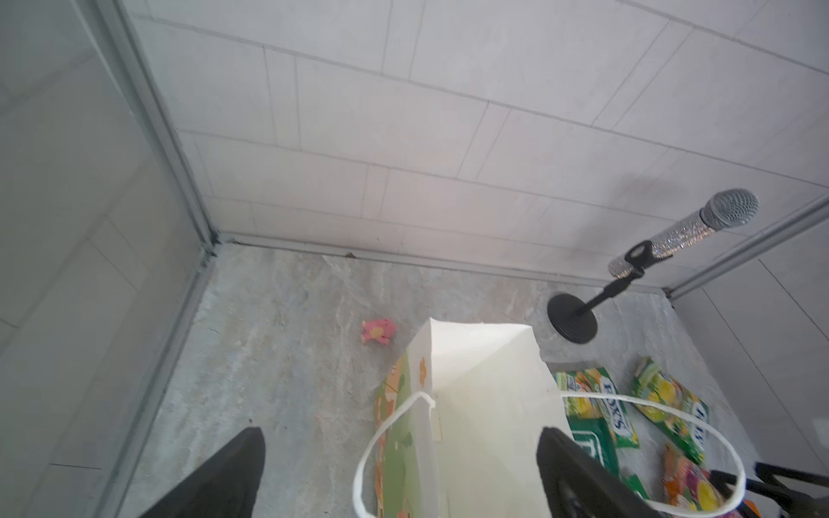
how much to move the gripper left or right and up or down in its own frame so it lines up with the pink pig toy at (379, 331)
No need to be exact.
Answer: left: 4 centimetres, down: 23 centimetres
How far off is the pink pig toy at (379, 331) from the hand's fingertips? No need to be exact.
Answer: 42 centimetres
